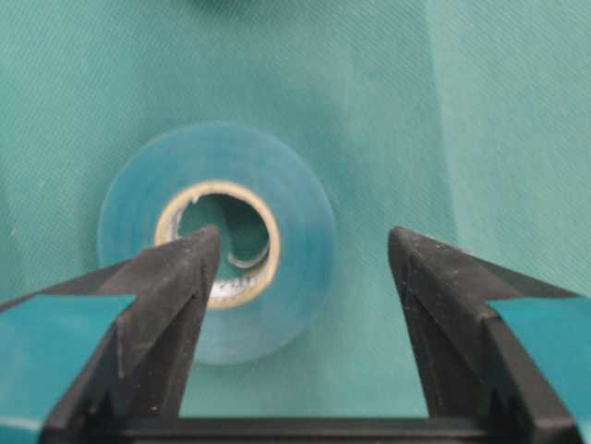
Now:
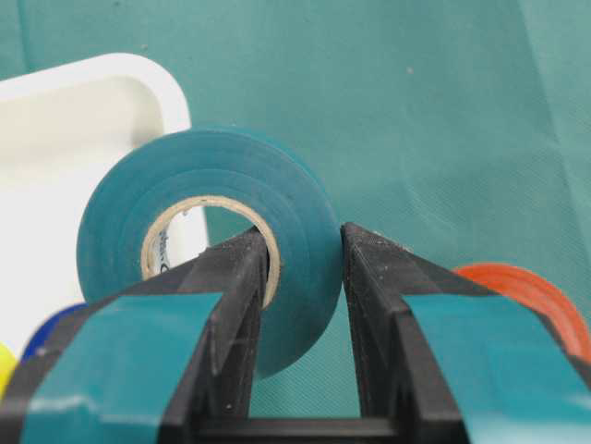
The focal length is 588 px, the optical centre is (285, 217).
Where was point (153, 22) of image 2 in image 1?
out of view
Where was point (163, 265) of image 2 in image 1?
moved
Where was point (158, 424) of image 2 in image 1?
on the gripper
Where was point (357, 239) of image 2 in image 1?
on the gripper
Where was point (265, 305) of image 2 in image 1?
moved
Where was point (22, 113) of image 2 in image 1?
out of view
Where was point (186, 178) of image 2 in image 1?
moved
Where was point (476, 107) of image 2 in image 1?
out of view
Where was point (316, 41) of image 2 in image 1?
out of view
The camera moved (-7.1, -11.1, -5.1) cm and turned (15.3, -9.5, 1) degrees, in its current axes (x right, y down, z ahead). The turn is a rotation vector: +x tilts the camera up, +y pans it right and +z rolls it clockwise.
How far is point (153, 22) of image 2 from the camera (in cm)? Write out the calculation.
Match in image 1: out of view, so can't triangulate
Estimated depth ≈ 29.3 cm
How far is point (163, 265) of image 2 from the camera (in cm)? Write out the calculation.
Match in image 1: it moved, so can't triangulate
Estimated depth ≈ 14.7 cm
